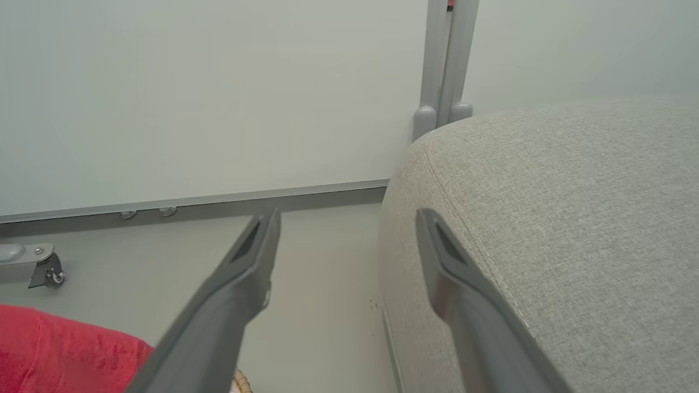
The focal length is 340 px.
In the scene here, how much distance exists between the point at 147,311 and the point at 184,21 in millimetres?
486

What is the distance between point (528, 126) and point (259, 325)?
0.48 m

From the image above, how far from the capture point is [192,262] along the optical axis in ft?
2.16

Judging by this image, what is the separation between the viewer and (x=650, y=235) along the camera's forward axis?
0.21 metres

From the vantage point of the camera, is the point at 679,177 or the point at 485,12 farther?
the point at 485,12

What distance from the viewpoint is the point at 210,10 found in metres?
0.49

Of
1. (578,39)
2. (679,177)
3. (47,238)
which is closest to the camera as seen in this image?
(679,177)

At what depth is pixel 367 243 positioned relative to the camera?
683 mm

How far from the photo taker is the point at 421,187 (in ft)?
1.06

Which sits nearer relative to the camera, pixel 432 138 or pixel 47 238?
pixel 432 138

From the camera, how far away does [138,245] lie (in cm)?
70.2

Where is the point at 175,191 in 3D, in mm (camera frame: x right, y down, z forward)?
(-356, -9, 681)

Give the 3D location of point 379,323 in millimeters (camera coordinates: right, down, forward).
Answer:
(48, 202, 550)

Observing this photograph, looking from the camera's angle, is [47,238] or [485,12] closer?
[485,12]

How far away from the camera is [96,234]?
2.412 feet

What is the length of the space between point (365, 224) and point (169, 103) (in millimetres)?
438

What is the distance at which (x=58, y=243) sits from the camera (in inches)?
28.15

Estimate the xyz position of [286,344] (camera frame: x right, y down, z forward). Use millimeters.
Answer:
(-97, 229, 526)

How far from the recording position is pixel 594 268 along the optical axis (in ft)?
0.66

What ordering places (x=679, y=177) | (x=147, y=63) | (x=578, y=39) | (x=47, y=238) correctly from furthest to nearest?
(x=47, y=238)
(x=578, y=39)
(x=147, y=63)
(x=679, y=177)

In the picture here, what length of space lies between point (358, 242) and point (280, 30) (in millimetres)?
408

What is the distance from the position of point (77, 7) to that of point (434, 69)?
1.850 ft

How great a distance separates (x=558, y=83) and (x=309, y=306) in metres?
0.60
